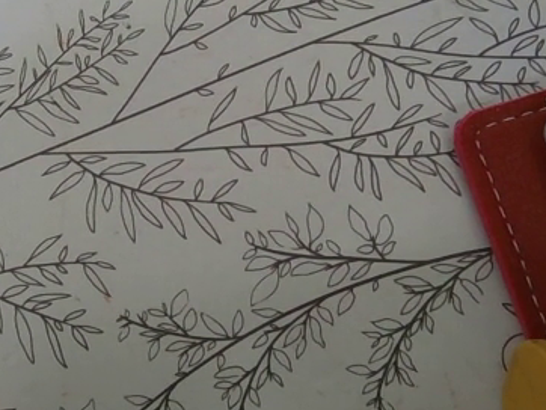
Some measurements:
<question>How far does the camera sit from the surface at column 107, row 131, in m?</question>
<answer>0.113 meters</answer>
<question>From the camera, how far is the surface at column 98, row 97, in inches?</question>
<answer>4.5 inches</answer>
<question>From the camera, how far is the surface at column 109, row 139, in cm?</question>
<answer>11.3 centimeters</answer>
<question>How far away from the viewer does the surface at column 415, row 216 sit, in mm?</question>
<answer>107 millimeters</answer>
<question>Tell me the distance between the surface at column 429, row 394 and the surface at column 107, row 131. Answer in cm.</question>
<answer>7.4 centimeters</answer>
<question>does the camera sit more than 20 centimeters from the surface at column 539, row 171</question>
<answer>no</answer>
